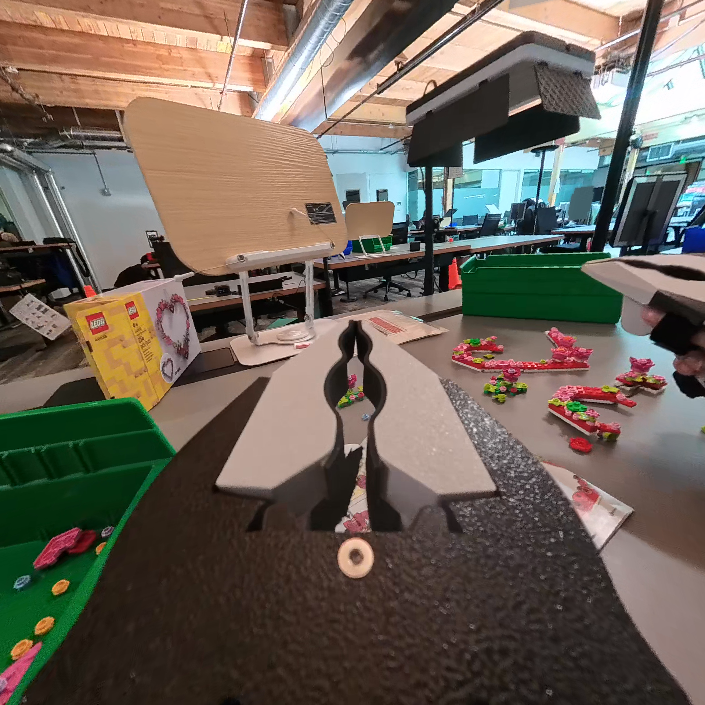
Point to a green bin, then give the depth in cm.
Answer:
(57, 496), 21.1 cm

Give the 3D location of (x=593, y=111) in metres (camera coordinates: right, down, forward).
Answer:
(0.410, -0.411, 0.504)

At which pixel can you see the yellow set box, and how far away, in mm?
(129, 343), 356 mm

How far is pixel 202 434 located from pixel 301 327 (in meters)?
0.569

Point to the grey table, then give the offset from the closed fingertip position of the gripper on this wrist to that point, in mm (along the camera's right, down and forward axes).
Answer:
(648, 477), offset (232, 113, 80)

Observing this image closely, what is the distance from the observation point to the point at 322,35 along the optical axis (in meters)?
2.812

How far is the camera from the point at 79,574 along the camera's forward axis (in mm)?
194

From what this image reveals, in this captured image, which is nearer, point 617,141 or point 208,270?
point 208,270

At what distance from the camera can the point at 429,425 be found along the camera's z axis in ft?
0.261

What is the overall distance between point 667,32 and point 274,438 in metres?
7.472

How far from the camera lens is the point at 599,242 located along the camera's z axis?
4.402 ft

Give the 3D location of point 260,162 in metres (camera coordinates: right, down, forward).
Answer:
(-0.153, -0.315, 0.491)

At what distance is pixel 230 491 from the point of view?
0.064 meters

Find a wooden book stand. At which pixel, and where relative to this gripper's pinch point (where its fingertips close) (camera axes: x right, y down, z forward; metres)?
(236,190), offset (-0.180, -0.236, 0.307)

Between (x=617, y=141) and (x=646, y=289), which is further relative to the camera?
(x=617, y=141)

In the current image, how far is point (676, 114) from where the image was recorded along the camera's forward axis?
4515 mm

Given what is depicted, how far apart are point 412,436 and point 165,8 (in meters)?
5.053

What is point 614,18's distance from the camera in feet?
13.827

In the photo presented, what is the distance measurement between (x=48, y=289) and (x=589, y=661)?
22.239 ft

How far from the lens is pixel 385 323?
2.076 feet

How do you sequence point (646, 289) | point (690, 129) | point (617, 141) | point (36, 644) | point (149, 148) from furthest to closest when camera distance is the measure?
point (690, 129), point (617, 141), point (149, 148), point (646, 289), point (36, 644)
